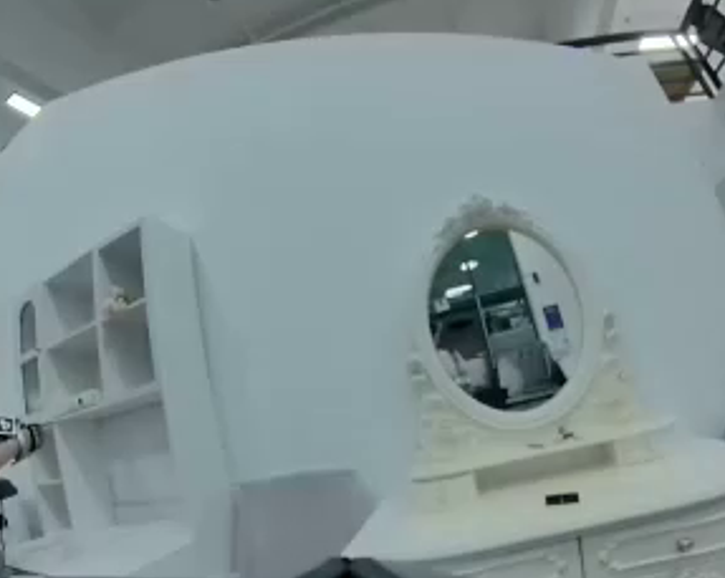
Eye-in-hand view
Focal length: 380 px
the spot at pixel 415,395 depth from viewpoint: 1.1 metres
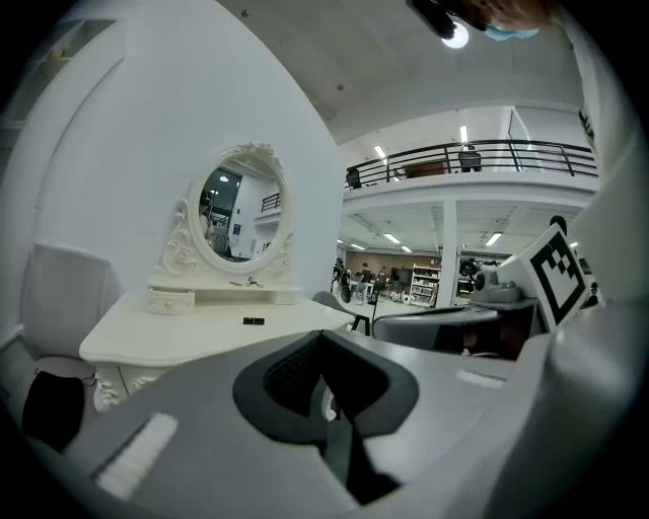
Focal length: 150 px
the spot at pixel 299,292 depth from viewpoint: 0.9 metres
